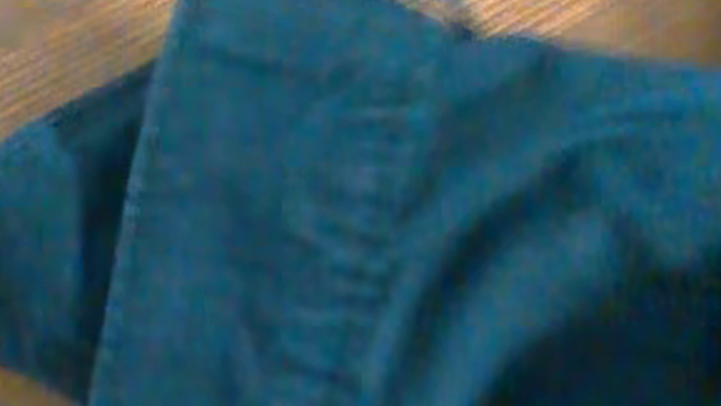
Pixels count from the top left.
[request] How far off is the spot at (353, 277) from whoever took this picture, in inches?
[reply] roughly 5.4 inches
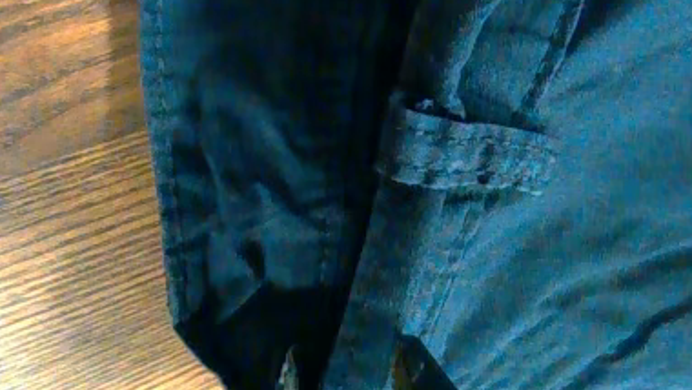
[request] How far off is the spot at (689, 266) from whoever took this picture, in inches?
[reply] roughly 7.4 inches
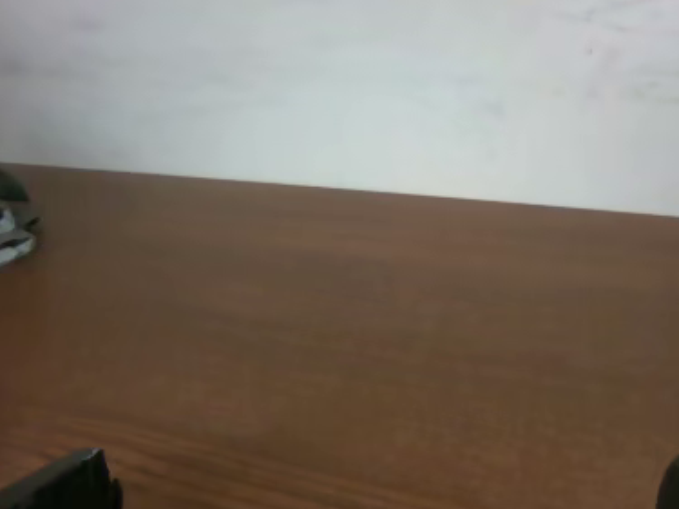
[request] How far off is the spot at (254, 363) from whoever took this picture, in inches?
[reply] roughly 15.7 inches
